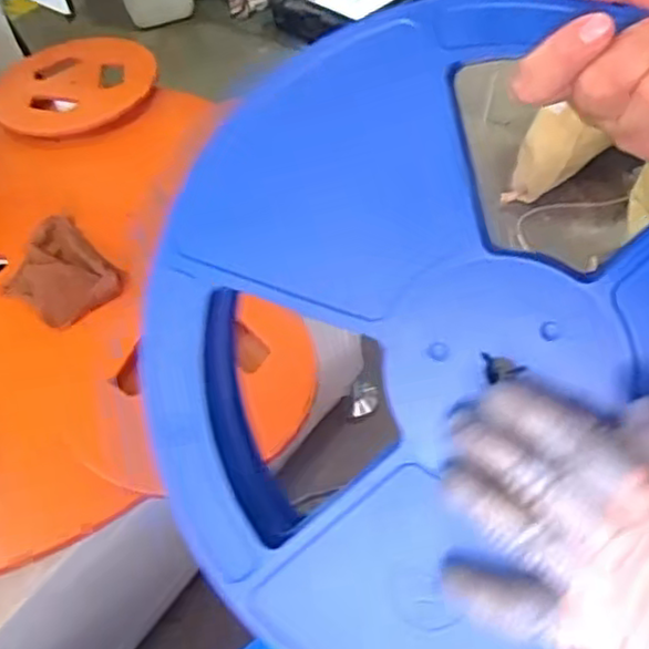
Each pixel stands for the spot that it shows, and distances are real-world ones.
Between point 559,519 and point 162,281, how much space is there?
199 millimetres

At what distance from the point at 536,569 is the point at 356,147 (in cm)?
19.4

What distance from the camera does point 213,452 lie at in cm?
35.6

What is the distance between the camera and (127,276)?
3.206 feet

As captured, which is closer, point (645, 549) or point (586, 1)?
point (645, 549)

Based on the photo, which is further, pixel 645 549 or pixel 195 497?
pixel 195 497

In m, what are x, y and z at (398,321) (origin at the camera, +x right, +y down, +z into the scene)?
(0.032, -0.002, 0.326)

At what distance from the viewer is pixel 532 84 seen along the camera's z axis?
303 mm

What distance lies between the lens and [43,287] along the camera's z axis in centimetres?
97.3

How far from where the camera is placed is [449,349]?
0.322 m

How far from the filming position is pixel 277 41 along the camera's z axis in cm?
230.4

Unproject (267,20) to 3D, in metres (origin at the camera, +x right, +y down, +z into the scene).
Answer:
(-0.183, -0.974, 2.321)

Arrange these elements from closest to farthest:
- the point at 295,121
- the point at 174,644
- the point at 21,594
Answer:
the point at 295,121 < the point at 21,594 < the point at 174,644

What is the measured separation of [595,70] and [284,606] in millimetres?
269

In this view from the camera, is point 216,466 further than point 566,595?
Yes

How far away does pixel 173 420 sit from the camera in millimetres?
355

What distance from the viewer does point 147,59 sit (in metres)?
1.268

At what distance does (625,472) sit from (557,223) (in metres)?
1.482

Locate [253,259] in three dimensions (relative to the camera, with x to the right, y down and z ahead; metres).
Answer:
(-0.033, -0.030, 0.341)

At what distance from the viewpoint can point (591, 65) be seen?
0.287 meters

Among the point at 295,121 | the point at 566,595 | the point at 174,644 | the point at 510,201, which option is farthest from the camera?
the point at 510,201

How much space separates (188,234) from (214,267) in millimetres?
20

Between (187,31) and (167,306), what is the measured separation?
2.302m
